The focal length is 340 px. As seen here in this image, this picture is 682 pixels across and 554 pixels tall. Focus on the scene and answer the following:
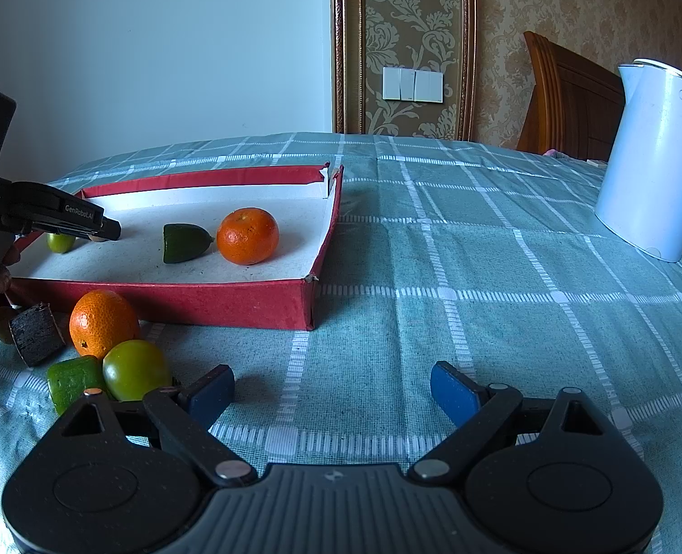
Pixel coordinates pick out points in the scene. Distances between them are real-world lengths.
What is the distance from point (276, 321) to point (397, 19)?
0.84 metres

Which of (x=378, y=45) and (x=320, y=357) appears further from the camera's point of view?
(x=378, y=45)

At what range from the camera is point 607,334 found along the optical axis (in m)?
0.17

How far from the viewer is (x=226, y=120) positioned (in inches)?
31.13

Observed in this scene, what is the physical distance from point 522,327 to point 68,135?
1.10 meters

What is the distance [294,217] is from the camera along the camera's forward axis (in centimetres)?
29.3

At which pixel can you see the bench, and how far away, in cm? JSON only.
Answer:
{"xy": [472, 304], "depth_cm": 20.3}

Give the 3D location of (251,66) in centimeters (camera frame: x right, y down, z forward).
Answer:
(-22.5, -54.2, 72.6)

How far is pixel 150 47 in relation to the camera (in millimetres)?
619

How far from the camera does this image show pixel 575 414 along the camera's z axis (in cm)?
7.1

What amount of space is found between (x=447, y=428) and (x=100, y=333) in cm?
17.0

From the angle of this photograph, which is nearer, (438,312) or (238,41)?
(438,312)

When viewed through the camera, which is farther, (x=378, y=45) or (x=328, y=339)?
(x=378, y=45)

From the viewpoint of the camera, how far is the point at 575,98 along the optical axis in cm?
80.5

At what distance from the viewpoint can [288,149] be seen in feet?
1.65

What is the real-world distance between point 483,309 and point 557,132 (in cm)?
97.2

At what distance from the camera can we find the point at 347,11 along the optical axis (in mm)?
623

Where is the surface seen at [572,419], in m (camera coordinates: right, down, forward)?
(0.064, 0.038, 0.071)
